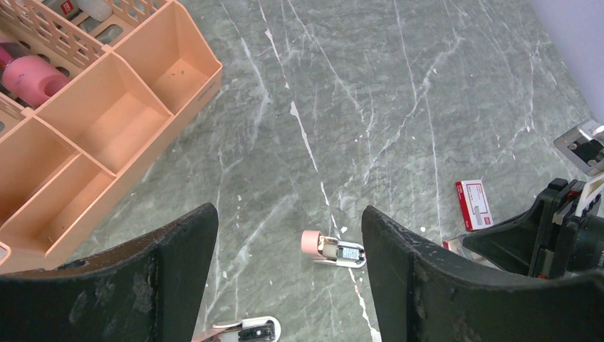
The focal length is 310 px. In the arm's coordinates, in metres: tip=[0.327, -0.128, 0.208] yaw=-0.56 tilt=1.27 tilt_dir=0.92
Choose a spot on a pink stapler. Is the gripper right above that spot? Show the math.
Pink stapler: at (330, 251)
Going straight down, the gripper lands at: (243, 253)
Gap right in the picture ~ 0.091 m
Gap up in the picture ~ 0.004 m
Picture right, in the arm's axes = (cos(yaw), sin(yaw)) = (cos(-0.56), sin(-0.56)) = (0.847, -0.531)
Picture up, in the arm's axes = (-sin(yaw), cos(yaw)) = (0.531, 0.847)
Move = gap right * picture right + gap up * picture up = 0.091 * (0.847, -0.531) + 0.004 * (0.531, 0.847) = (0.079, -0.045) m
Goal = tip + move = (0.327, -0.128) + (0.079, -0.045) = (0.406, -0.173) m
Length of the move = sqrt(0.079**2 + (-0.045)**2) = 0.091 m
Lined up (within 0.02 m)? 0.091 >= 0.02, so no
